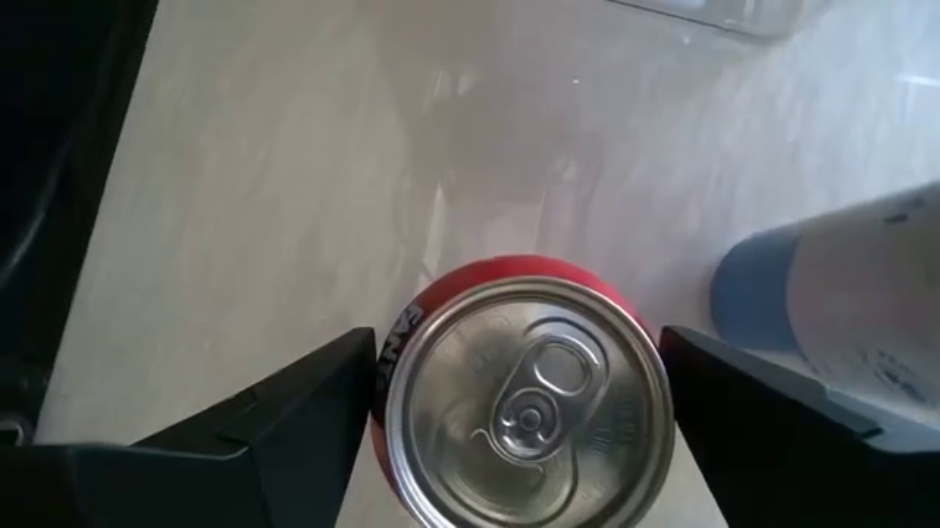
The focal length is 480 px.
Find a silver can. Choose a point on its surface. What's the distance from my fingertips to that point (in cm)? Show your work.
Where the fingertips would meet: at (523, 346), depth ~ 10.9 cm
Silver can: at (530, 404), depth ~ 8.5 cm
Ahead = object depth - fingertip depth = 8.5 - 10.9 = -2.4 cm
Right of the fingertips ~ -0.1 cm
Down from the fingertips ~ 0.7 cm
Total distance = sqrt(ahead**2 + right**2 + down**2) = sqrt((-2.4)**2 + (-0.1)**2 + 0.7**2) = 2.5 cm
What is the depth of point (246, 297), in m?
0.211
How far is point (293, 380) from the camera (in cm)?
7.6
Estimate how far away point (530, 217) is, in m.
0.216
